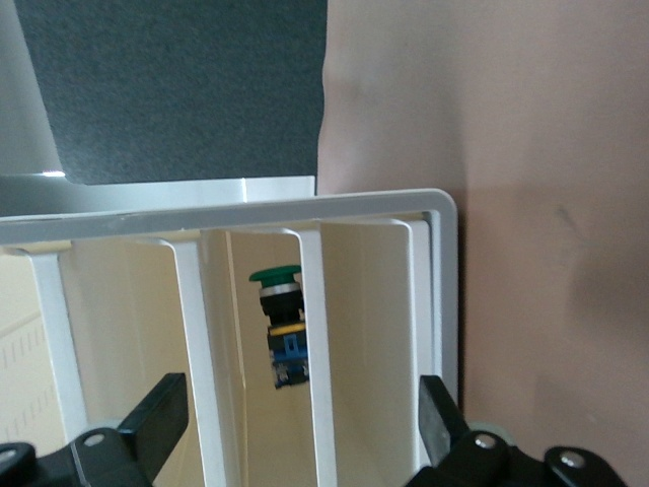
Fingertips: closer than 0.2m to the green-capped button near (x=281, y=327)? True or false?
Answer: true
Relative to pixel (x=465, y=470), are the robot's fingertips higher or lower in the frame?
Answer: higher
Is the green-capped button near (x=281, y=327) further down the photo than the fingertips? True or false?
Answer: false
